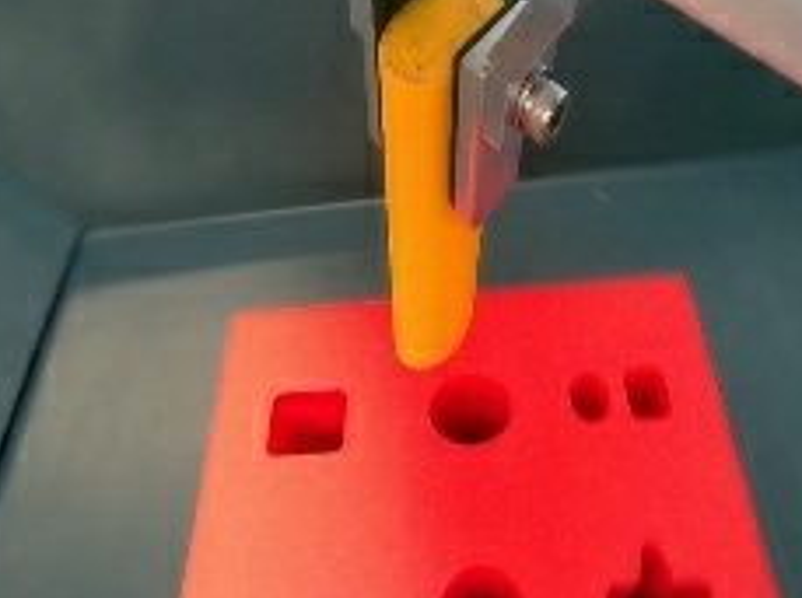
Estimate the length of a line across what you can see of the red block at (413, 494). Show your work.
Real size ≈ 22.9 cm
Edges: (201, 494), (747, 494)
Size in the image = 747 − 201 = 546 px
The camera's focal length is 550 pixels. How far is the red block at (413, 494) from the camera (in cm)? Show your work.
Depth = focal length × real size ÷ size in the image = 550 × 22.9 ÷ 546 = 23.1 cm
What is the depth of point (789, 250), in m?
0.327
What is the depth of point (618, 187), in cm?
36.3
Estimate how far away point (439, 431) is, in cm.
26.2
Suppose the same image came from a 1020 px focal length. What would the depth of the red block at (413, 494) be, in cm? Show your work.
Depth = focal length × real size ÷ size in the image = 1020 × 22.9 ÷ 546 = 42.8 cm
